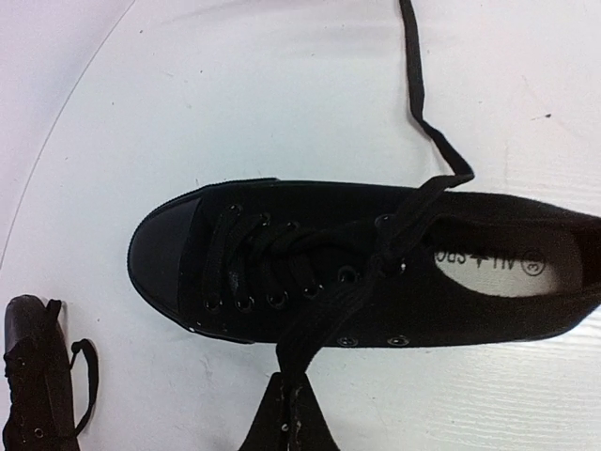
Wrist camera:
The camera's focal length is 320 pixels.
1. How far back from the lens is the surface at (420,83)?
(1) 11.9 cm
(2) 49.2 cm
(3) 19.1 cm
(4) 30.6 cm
(3) 19.1 cm
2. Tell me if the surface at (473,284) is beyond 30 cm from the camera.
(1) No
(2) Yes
(1) No
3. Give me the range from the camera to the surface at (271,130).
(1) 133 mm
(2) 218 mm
(2) 218 mm
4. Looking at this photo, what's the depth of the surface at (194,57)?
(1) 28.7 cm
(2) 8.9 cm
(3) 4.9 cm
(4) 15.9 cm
(1) 28.7 cm
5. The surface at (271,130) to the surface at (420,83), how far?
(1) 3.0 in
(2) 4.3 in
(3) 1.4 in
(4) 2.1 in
(2) 4.3 in
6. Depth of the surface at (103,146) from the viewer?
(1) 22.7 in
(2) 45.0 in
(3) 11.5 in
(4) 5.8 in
(3) 11.5 in
